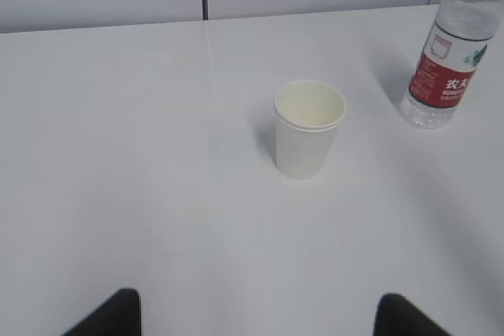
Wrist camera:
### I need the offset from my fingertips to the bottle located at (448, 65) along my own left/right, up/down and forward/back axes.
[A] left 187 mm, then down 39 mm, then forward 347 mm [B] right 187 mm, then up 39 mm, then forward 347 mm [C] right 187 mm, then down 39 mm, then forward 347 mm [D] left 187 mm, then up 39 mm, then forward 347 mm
B

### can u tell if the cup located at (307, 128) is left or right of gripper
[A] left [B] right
B

